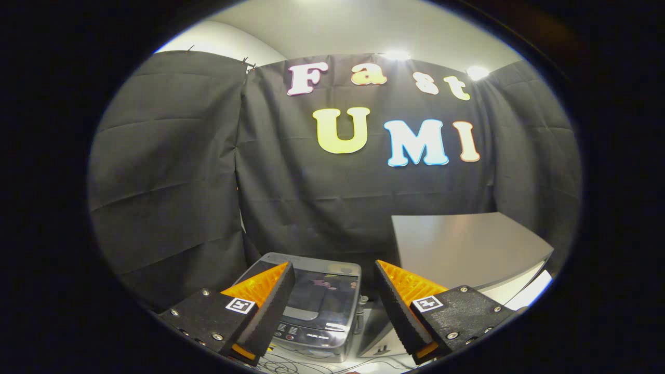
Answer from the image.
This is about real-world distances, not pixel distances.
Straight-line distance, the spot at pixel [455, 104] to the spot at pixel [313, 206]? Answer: Approx. 117.3 centimetres
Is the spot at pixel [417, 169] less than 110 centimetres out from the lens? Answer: Yes
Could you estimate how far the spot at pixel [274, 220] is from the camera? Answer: Approx. 89.9 centimetres
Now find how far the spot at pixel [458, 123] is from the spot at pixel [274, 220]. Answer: Approx. 128.3 centimetres
